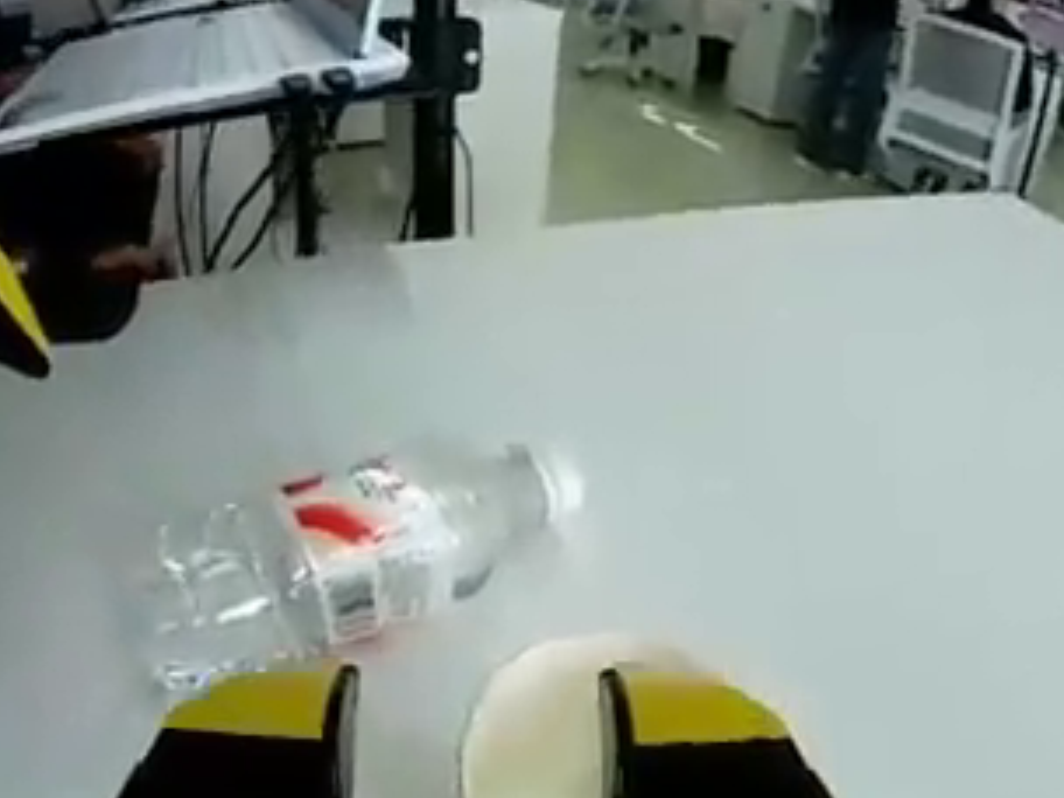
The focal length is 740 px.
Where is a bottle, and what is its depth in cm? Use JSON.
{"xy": [299, 572], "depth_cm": 22.6}
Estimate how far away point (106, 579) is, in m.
0.27
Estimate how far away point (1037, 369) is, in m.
0.43
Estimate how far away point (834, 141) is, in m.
3.02
